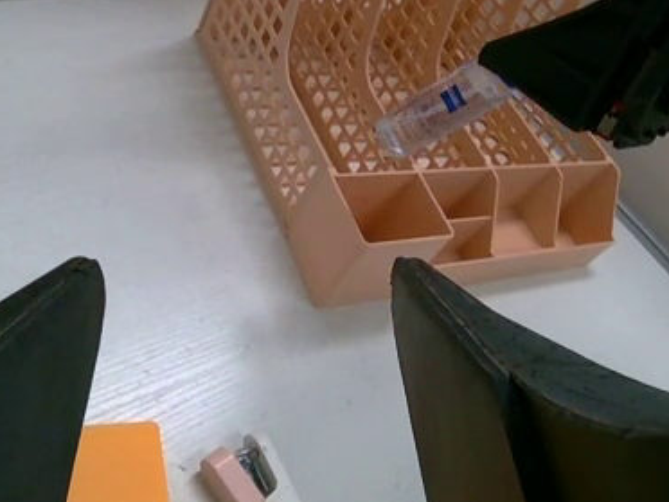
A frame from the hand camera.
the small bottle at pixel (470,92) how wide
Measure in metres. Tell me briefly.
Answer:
That'd be about 0.029 m.
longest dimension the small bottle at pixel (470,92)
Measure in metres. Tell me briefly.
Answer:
Around 0.078 m, longest side.
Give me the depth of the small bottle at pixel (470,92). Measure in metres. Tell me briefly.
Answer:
Close to 0.401 m.
